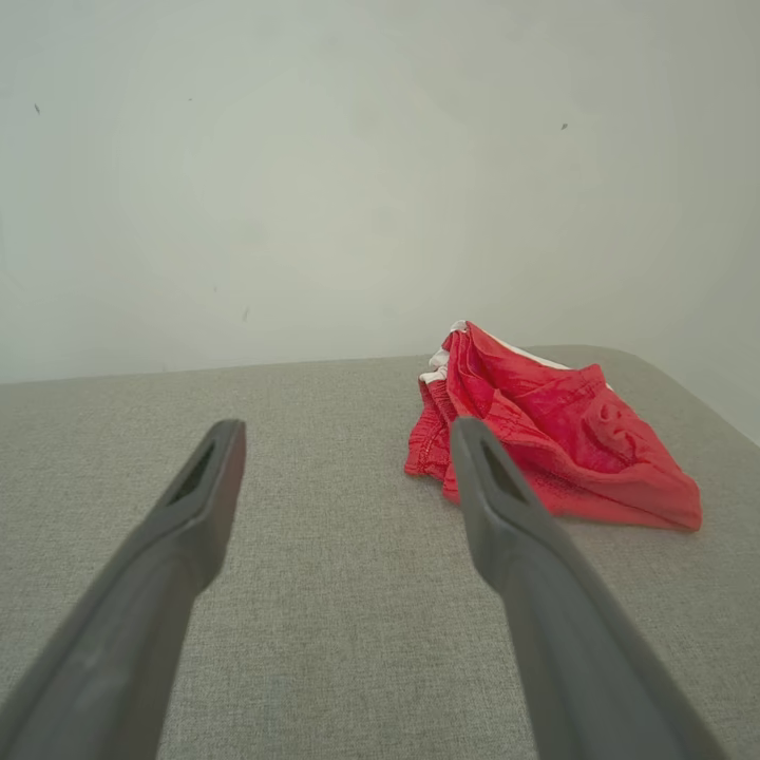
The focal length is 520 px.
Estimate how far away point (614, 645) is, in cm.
6.2
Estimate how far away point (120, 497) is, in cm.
32.3
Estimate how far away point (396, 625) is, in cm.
24.9
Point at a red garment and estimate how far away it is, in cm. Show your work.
Location: (602, 471)
Edge pixels: (423, 404), (672, 458)
Apparent span = sqrt((672 - 423)^2 + (458 - 404)^2) = 255 px
Actual span ≈ 15.5 cm
Distance from the camera = focal length * actual span / apparent span = 520 * 15.5 / 255 = 31.6 cm
